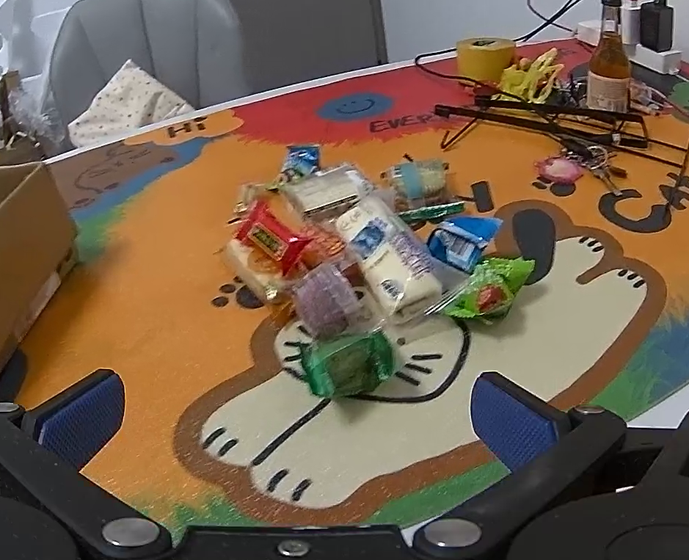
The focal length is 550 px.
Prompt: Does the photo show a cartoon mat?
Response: Yep

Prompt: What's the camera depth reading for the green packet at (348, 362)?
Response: ~30.6 cm

